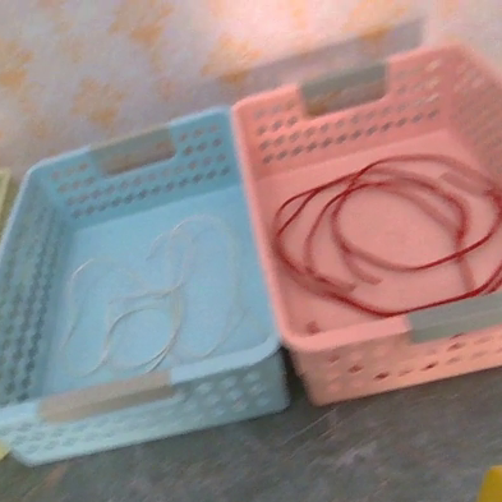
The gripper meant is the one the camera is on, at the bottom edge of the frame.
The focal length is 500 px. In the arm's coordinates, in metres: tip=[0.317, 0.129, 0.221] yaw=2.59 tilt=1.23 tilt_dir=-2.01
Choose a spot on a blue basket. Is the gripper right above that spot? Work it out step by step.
Blue basket: at (19, 300)
Spot straight below the gripper: below the image
Error right in the image ≈ -0.222 m
Error up in the image ≈ 0.242 m
Image right, in the arm's axes = (cos(yaw), sin(yaw)) = (cos(2.59), sin(2.59)) = (-0.852, 0.524)
Image up, in the arm's axes = (-sin(yaw), cos(yaw)) = (-0.524, -0.852)
Move = error right × image right + error up × image up = -0.222 × (-0.852, 0.524) + 0.242 × (-0.524, -0.852) = (0.062, -0.323) m
Goal = tip + move = (0.317, 0.129) + (0.062, -0.323) = (0.379, -0.194) m
Length of the move = √(0.062² + (-0.323)²) = 0.329 m
Lined up (within 0.02 m)? 0.329 ≥ 0.02, so no
